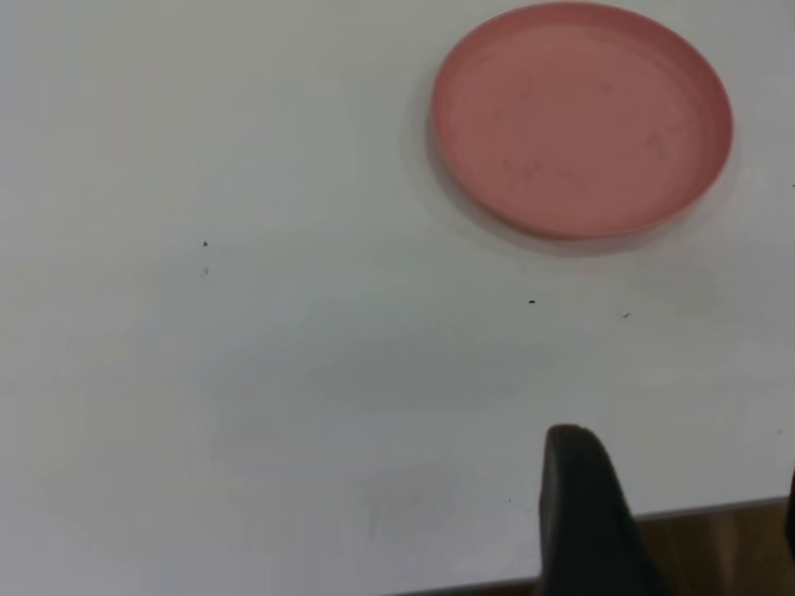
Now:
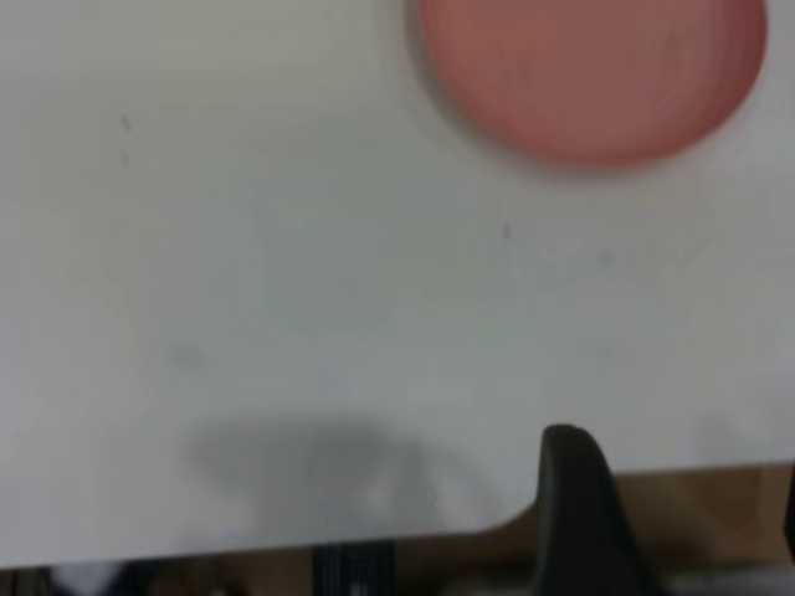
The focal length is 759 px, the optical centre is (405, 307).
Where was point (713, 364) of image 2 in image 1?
[743, 401]
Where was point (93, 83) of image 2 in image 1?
[182, 225]
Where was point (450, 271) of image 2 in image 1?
[485, 340]
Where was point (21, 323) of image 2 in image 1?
[119, 413]
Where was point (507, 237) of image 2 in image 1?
[532, 309]
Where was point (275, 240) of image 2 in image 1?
[331, 328]
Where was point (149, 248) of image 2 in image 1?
[226, 344]
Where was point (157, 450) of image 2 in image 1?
[234, 514]
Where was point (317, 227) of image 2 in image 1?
[366, 315]
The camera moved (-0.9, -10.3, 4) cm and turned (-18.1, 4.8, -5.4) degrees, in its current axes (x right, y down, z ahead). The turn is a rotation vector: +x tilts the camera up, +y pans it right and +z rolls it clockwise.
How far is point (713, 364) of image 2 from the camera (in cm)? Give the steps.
Match in image 1: (743, 401)
Lens distortion: small
With the camera's turn undone = (743, 401) rotated by (18.1, -4.8, 5.4) degrees = (672, 188)
Parallax in y = 188 - 364 = -176 px
Pixels from centre = 188 - 307 = -119 px
Depth = (focal length * move down - pixels from centre * move ahead) / parallax = (759 * (-10.3) - (-119) * 4) / (-176) = (-7817.7 - (-476)) / (-176) = -7341.7 / (-176) = 41.7 cm
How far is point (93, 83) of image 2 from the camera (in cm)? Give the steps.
Match in image 1: (182, 225)
Lens distortion: small
With the camera's turn undone = (182, 225) rotated by (18.1, -4.8, 5.4) degrees = (107, -70)
Parallax in y = -70 - 83 = -153 px
Pixels from centre = -70 - 307 = -377 px
Depth = (focal length * move down - pixels from centre * move ahead) / parallax = (759 * (-10.3) - (-377) * 4) / (-153) = (-7817.7 - (-1508)) / (-153) = -6309.7 / (-153) = 41.2 cm
